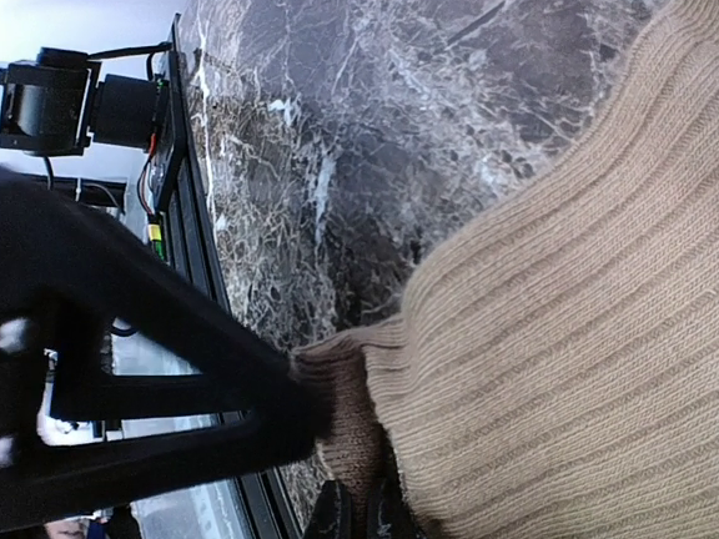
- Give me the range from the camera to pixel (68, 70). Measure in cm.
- Depth: 25.1 centimetres.
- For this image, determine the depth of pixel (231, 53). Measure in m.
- That's 0.218 metres.
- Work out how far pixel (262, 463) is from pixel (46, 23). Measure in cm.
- approx 59.5 centimetres
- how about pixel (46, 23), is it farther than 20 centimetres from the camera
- Yes.
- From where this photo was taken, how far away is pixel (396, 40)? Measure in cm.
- It's roughly 10.3 centimetres from the lens.
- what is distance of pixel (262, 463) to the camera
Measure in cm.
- Roughly 8.5 centimetres.
